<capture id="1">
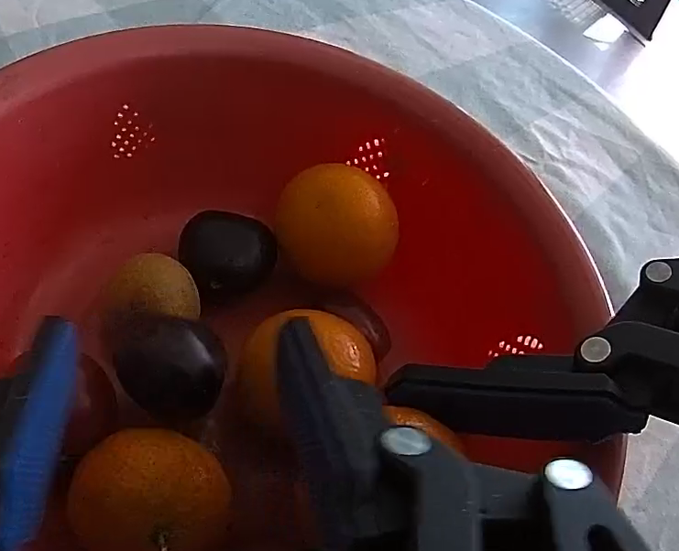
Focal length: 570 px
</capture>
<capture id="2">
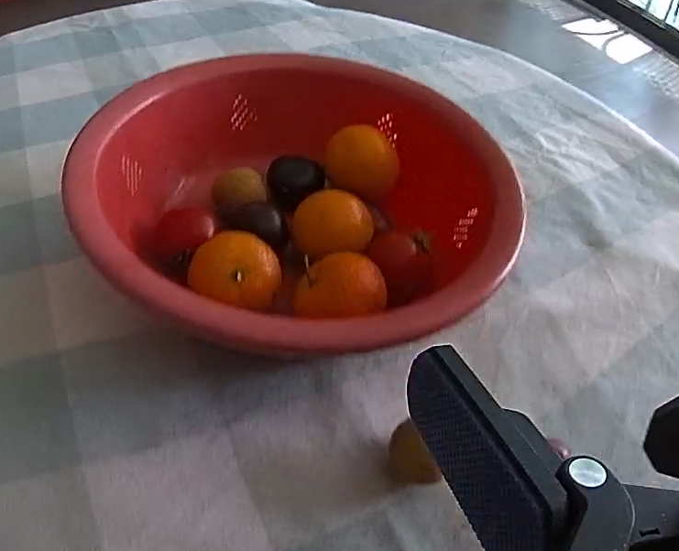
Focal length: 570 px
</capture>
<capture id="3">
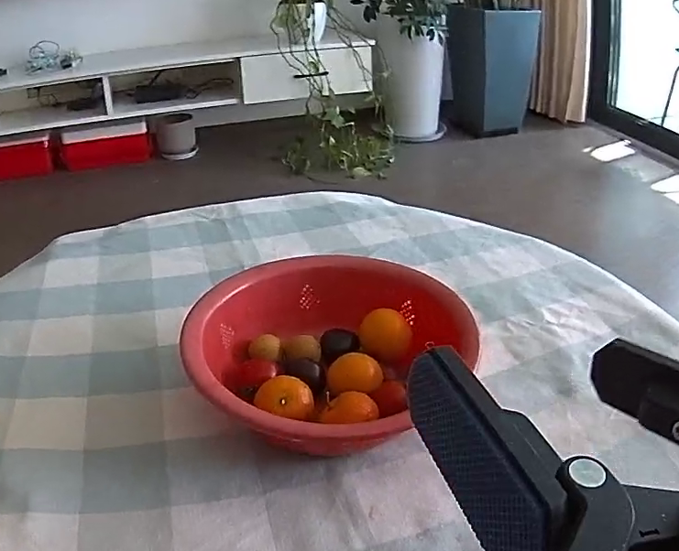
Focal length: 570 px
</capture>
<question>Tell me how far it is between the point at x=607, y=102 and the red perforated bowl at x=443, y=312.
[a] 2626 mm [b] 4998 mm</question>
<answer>[a] 2626 mm</answer>
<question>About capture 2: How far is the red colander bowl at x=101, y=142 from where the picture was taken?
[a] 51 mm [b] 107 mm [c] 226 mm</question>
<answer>[c] 226 mm</answer>
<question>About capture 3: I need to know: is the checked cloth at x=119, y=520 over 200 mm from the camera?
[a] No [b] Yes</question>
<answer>[b] Yes</answer>
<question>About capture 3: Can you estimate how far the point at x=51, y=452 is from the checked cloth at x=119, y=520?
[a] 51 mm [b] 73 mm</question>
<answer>[b] 73 mm</answer>
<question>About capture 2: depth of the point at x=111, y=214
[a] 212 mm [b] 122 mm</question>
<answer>[a] 212 mm</answer>
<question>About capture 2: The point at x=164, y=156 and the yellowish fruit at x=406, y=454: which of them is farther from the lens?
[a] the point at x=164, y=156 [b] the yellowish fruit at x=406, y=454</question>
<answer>[a] the point at x=164, y=156</answer>
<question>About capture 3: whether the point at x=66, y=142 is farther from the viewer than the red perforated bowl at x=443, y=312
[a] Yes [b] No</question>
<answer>[a] Yes</answer>
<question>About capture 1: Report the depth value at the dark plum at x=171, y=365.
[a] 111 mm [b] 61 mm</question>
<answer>[a] 111 mm</answer>
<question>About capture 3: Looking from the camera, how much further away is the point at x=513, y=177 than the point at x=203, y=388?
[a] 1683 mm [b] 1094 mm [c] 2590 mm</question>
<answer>[a] 1683 mm</answer>
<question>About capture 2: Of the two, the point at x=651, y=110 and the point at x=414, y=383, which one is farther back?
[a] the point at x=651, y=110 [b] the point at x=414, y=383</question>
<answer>[a] the point at x=651, y=110</answer>
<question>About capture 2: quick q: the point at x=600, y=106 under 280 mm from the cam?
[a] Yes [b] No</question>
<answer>[b] No</answer>
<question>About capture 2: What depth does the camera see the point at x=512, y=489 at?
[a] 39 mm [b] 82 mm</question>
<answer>[b] 82 mm</answer>
